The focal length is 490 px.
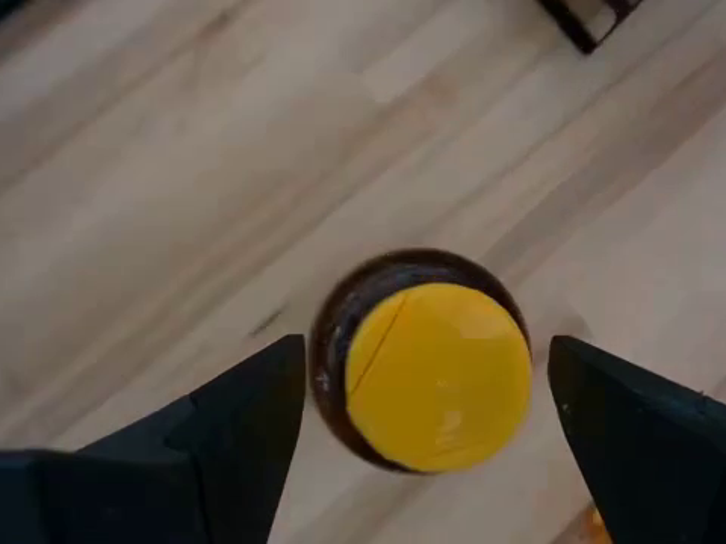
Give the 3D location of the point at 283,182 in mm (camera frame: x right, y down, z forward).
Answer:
(-41, -47, 257)

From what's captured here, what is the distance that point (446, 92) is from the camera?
262 mm

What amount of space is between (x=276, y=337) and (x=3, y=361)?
0.437ft

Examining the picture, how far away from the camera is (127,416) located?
0.249 meters

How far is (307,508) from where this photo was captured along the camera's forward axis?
0.248 meters

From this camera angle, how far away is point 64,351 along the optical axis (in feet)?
0.820

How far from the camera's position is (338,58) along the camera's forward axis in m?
0.262

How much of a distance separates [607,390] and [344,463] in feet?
0.634

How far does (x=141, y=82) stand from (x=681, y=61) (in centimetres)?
29.5

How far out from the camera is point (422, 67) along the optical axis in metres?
0.262

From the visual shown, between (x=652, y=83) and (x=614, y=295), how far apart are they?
121mm

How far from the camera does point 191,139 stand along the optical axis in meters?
0.257

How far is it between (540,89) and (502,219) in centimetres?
7.6

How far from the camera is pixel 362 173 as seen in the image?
0.259m

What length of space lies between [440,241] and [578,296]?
0.081 meters

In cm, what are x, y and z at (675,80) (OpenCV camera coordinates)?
(17.6, -10.8, 26.5)

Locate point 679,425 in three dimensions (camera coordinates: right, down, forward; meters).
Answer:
(0.043, 0.021, 0.064)

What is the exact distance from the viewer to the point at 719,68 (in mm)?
267
